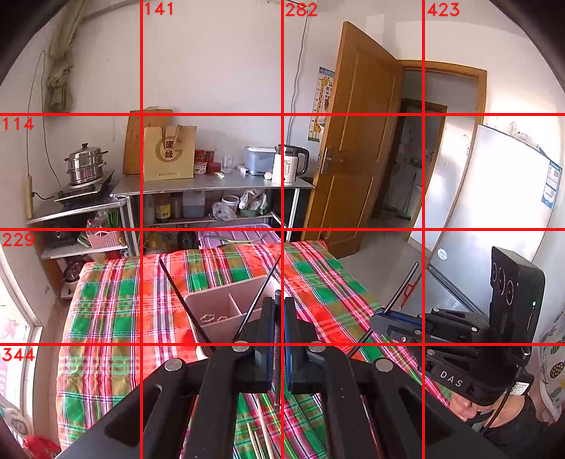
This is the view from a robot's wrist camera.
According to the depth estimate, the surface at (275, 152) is 1.3 m from the camera.
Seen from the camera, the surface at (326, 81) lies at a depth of 1.4 m.
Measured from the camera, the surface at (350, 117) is 1.2 m away.
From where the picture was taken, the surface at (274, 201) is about 1.7 m away.
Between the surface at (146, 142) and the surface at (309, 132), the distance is 1.3 m.
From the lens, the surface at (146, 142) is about 0.9 m away.
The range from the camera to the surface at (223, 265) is 0.6 m.
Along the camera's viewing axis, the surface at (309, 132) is 1.6 m out.
